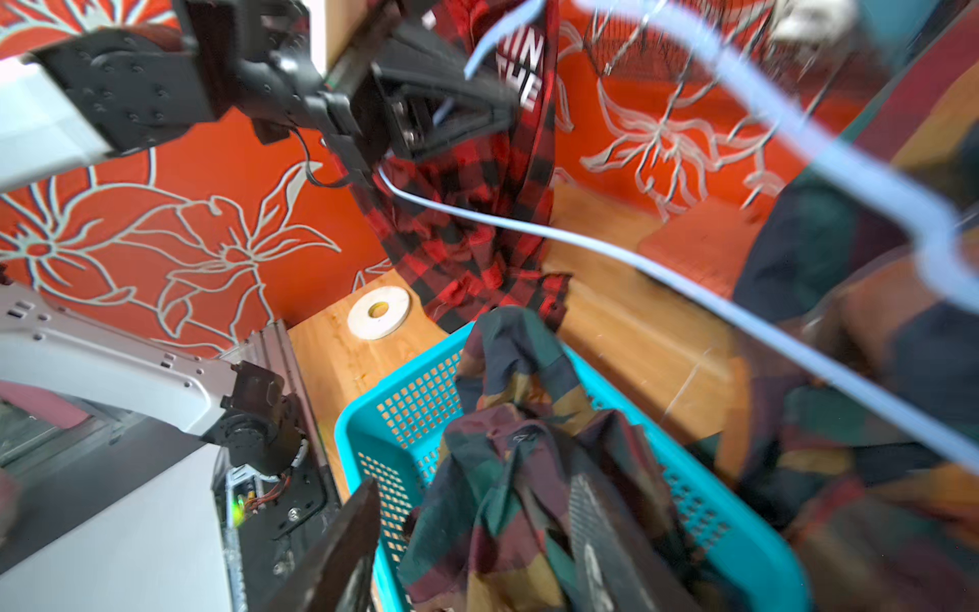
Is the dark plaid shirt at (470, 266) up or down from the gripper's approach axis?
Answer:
Down
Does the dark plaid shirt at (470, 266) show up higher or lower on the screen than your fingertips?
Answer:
Higher
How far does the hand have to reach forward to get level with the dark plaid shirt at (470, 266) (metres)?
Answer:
About 0.434 metres
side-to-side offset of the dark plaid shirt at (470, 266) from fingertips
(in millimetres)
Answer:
Left: 17 millimetres
